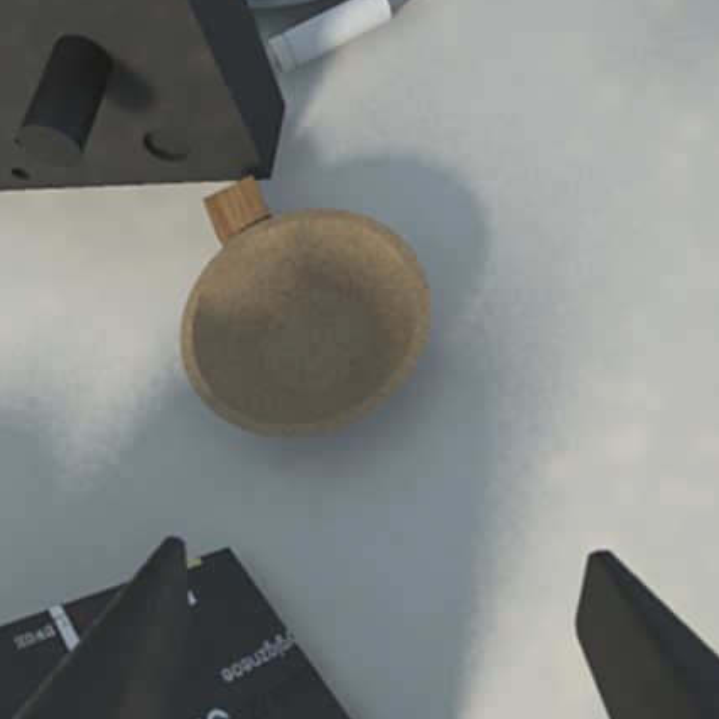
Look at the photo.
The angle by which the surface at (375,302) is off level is 41°.
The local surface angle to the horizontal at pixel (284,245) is 46°.
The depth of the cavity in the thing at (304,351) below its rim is 2.0 cm.
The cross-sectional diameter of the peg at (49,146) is 2.2 cm.
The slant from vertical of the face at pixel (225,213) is 90°.
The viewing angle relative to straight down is 27°.
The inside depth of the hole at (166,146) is 0.5 cm.
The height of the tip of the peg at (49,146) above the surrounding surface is 4.4 cm.
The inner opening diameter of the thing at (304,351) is 8.6 cm.
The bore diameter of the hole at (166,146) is 2.1 cm.
